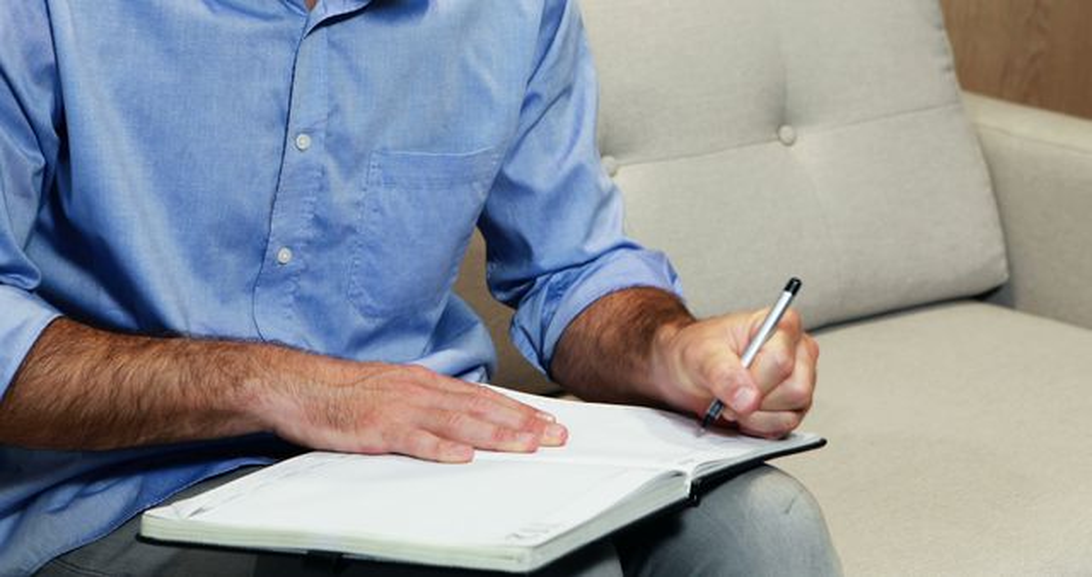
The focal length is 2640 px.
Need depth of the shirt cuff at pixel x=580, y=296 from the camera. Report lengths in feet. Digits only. 5.9
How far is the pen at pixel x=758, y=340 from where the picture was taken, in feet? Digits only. 5.2
